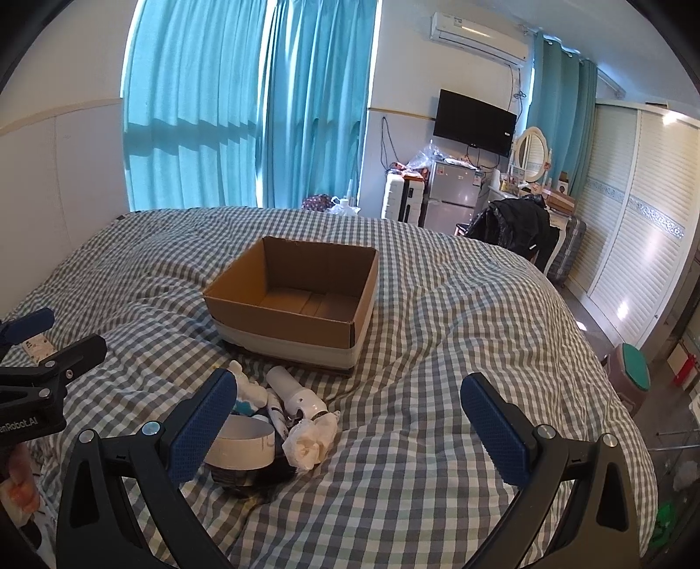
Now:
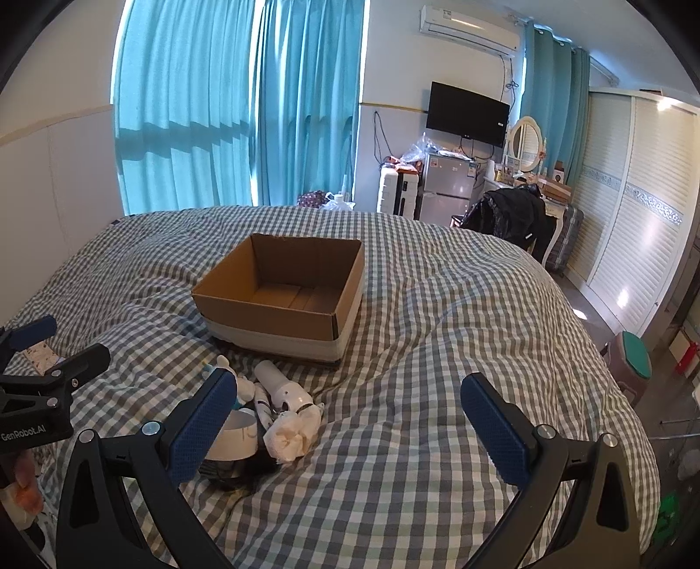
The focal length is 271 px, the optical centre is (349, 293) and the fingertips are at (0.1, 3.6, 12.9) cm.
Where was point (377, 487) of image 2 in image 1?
[397, 495]
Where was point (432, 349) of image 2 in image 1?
[444, 359]
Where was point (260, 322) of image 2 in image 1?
[275, 328]
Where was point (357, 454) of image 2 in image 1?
[375, 462]
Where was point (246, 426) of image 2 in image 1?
[266, 435]
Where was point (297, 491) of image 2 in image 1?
[316, 499]
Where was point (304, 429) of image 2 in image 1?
[321, 437]
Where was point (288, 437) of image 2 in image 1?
[306, 446]
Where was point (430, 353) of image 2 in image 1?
[442, 363]
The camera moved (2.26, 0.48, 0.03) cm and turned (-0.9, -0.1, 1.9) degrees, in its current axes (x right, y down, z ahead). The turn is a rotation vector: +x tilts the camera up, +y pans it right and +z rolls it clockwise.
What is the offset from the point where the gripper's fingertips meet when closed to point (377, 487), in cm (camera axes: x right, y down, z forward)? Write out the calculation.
In image 1: (397, 495)
Lens distortion: too large to triangulate
Depth by eye ≈ 17.6 cm
Right of the camera ≈ 2.2 cm
Down from the camera ≈ 15.6 cm
From the fingertips = (right, down, depth) − fingertips = (2.2, 15.6, 17.6) − (0.1, 3.6, 12.9) = (2.1, 12.0, 4.7) cm
Would closing now pinch that exact spot? no
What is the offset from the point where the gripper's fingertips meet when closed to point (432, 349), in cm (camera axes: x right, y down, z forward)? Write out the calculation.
In image 1: (444, 359)
Lens distortion: too large to triangulate
Depth by eye ≈ 35.4 cm
Right of the camera ≈ 11.4 cm
Down from the camera ≈ 7.6 cm
From the fingertips = (right, down, depth) − fingertips = (11.4, 7.6, 35.4) − (0.1, 3.6, 12.9) = (11.3, 4.0, 22.5) cm
Would closing now pinch that exact spot? no
